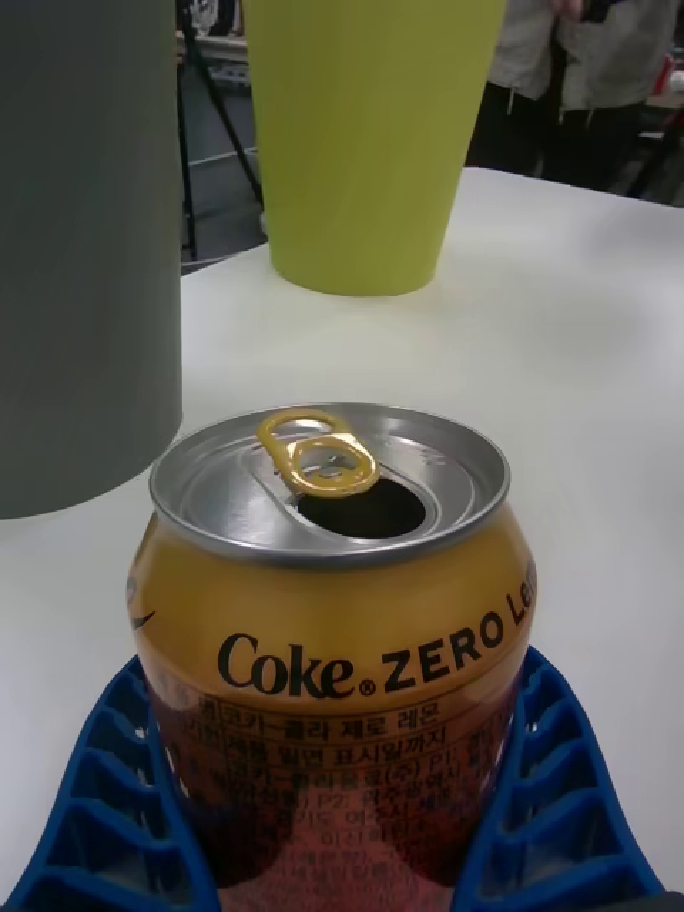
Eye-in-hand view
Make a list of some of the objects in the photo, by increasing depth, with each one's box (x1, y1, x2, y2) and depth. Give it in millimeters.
- gray cup: [0, 0, 181, 519]; 236 mm
- yellow-green cup: [247, 0, 504, 296]; 385 mm

